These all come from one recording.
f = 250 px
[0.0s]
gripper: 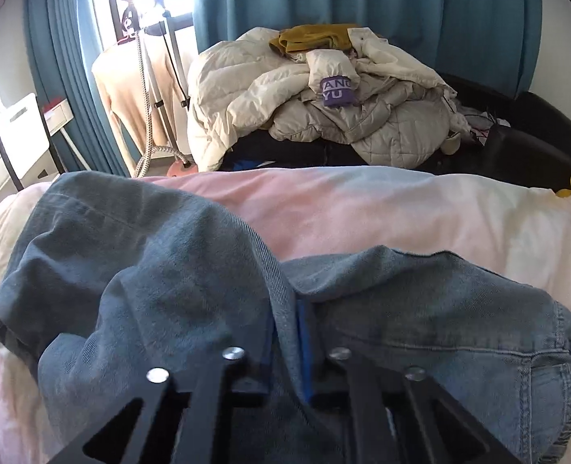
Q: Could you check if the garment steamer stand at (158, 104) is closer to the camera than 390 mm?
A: No.
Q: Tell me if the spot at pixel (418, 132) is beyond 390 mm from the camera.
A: Yes.
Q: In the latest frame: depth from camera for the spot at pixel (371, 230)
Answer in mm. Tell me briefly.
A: About 200 mm from the camera.
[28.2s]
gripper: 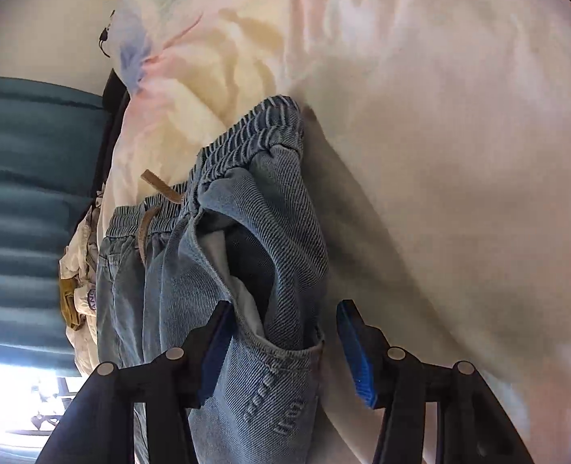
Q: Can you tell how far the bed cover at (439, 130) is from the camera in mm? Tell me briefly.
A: About 84 mm from the camera.
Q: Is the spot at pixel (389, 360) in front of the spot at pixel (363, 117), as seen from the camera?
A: Yes.
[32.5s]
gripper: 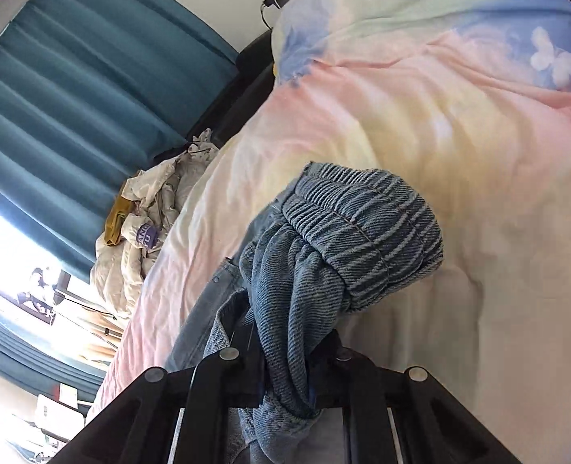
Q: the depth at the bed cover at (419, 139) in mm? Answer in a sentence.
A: The depth is 229 mm.
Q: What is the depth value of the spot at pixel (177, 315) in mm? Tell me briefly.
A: Estimated at 381 mm.
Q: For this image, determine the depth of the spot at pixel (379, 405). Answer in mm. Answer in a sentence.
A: It's about 51 mm away.
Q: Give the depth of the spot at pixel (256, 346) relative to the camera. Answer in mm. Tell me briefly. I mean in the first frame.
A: Estimated at 85 mm.
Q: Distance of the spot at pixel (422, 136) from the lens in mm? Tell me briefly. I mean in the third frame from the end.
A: Approximately 586 mm.
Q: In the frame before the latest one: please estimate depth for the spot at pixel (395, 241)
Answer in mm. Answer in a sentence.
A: The spot at pixel (395, 241) sits about 100 mm away.
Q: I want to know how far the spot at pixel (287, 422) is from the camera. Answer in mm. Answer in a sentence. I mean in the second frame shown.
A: The spot at pixel (287, 422) sits about 85 mm away.
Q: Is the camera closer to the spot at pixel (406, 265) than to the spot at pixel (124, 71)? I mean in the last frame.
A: Yes.
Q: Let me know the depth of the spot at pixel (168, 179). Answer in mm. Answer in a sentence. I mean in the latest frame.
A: The spot at pixel (168, 179) sits about 922 mm away.
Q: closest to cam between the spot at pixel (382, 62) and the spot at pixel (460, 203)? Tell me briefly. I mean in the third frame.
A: Should be the spot at pixel (460, 203).
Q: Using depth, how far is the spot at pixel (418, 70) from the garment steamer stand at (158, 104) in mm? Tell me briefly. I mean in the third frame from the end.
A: 1032 mm
